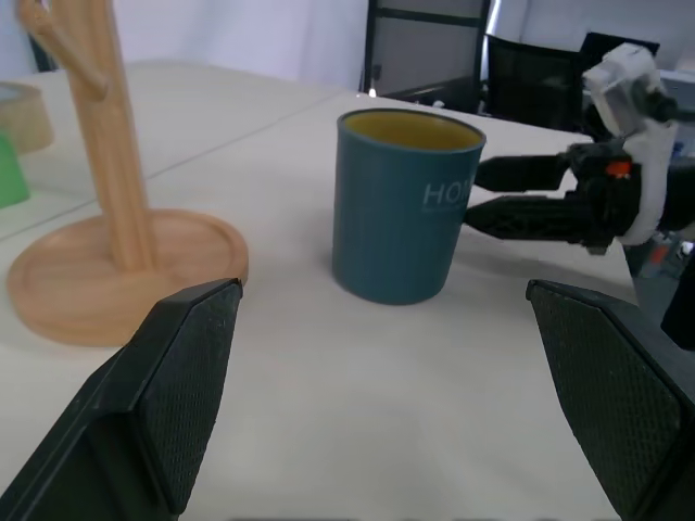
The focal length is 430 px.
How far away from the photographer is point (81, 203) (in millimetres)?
320

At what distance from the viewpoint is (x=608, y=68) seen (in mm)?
227

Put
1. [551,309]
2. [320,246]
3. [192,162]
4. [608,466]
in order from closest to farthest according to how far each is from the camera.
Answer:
[608,466] < [551,309] < [320,246] < [192,162]

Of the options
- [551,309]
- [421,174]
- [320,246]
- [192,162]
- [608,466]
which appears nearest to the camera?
[608,466]

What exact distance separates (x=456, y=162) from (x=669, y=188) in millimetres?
136

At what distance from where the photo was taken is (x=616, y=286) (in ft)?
0.931

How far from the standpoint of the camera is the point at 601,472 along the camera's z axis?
7.1cm

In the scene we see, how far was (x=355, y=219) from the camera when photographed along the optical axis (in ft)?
0.739

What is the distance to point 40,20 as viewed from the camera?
0.130m

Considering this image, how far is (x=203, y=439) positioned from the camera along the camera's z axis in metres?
0.077

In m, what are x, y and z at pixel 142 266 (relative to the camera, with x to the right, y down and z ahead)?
(-0.113, 0.003, 0.236)

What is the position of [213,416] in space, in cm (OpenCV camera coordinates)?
(-2.6, 3.0, 8.2)

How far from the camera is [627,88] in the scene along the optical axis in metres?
0.223

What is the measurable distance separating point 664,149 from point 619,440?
0.224 meters

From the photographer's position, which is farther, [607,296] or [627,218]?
[627,218]

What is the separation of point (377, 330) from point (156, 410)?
17.4 centimetres

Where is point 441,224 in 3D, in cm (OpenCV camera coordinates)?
(4.8, -2.0, 22.1)

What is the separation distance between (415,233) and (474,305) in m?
0.067

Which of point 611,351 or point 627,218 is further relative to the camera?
point 627,218

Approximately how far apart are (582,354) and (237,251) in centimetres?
21.7

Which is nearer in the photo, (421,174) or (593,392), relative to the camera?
(593,392)

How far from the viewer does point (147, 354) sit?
0.213 ft
